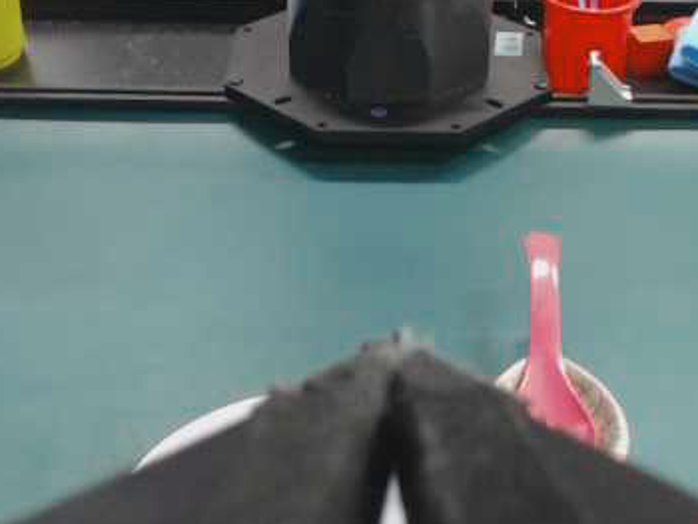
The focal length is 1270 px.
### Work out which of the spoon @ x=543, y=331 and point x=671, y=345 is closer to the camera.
The spoon @ x=543, y=331, it seems.

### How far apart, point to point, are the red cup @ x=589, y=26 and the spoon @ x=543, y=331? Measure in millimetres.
That's roughly 369 millimetres.

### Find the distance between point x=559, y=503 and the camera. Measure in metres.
About 0.075 metres.

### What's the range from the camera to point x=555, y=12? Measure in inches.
Estimated at 33.5 inches.

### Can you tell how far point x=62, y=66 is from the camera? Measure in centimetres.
About 88.1 centimetres.

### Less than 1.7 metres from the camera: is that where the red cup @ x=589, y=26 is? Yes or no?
yes

